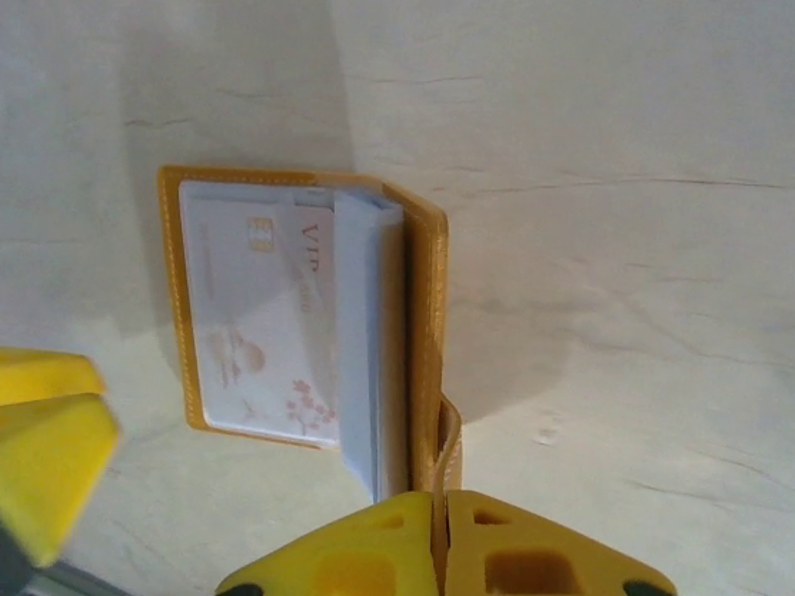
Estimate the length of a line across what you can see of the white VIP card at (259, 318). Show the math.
Physical size ≈ 9.2 cm
Opposite edges: (256, 184), (262, 433)
Size in the image = √((262 − 256)² + (433 − 184)²) = 249 px
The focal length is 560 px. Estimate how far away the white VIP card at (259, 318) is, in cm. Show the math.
Distance from the camera = focal length × physical size / size in the image = 560 × 9.2 / 249 = 20.7 cm
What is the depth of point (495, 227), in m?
0.175
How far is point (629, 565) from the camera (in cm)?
6.6
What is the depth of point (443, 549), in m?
0.071
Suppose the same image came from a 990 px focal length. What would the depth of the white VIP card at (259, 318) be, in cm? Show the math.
Distance from the camera = focal length × physical size / size in the image = 990 × 9.2 / 249 = 36.6 cm
